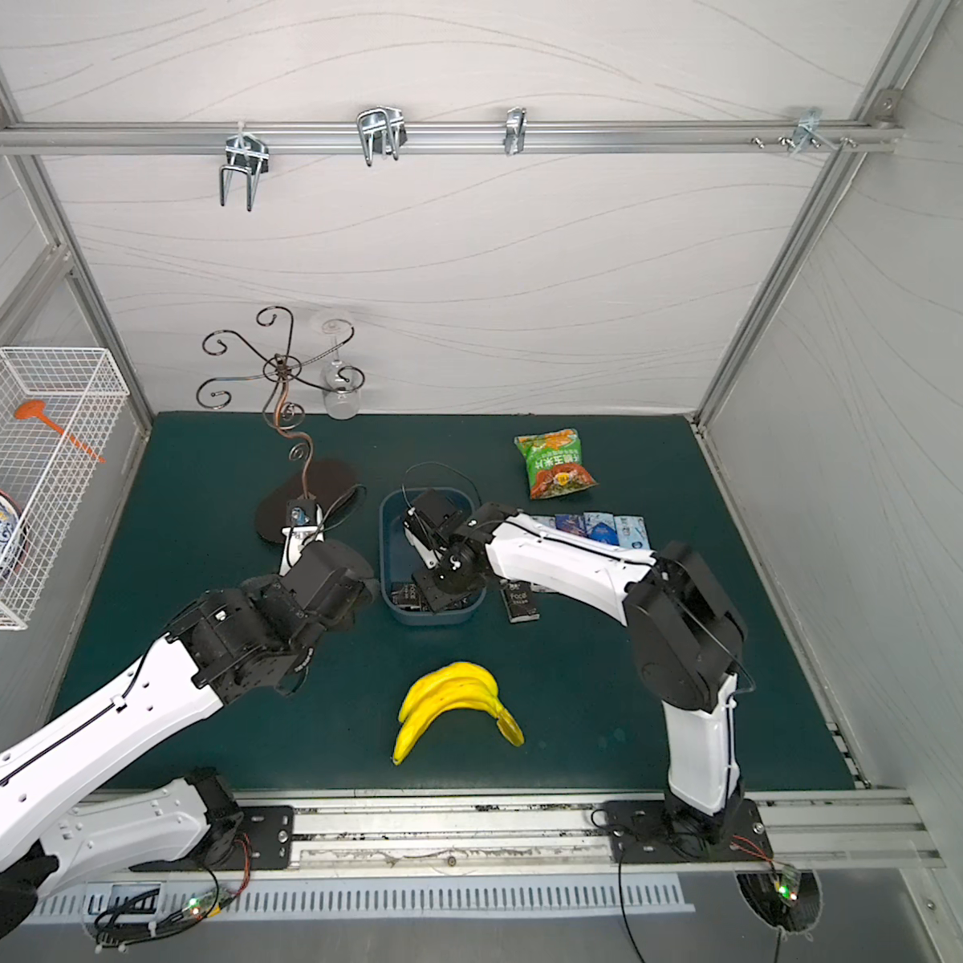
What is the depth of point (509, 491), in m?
1.102
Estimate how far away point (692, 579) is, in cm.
52.7
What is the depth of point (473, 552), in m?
0.676
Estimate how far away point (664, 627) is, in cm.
50.1
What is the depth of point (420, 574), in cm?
84.1
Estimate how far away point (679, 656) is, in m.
0.504
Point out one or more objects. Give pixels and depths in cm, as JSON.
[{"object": "teal plastic storage box", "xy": [399, 559], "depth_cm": 101.2}, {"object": "black Face tissue pack", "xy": [520, 607], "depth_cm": 94.4}, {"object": "white blue tissue pack", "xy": [631, 530], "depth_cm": 102.6}, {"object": "yellow banana bunch", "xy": [469, 686], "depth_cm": 82.2}, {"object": "green snack bag", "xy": [554, 464], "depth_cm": 109.7}]
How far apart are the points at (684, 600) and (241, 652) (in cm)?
41.1
